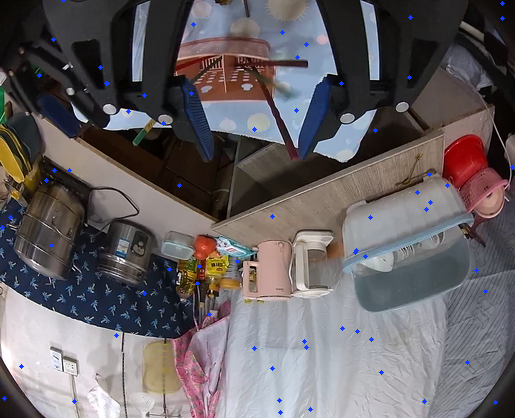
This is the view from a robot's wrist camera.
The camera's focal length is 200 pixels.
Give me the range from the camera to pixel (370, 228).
~455 mm.
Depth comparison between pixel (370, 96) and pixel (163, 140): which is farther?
Pixel (163, 140).
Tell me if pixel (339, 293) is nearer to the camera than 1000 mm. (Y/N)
Y.
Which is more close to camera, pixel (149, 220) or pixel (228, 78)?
Pixel (228, 78).
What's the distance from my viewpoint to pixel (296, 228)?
~697 mm.
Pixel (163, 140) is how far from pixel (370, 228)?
~1031 mm.
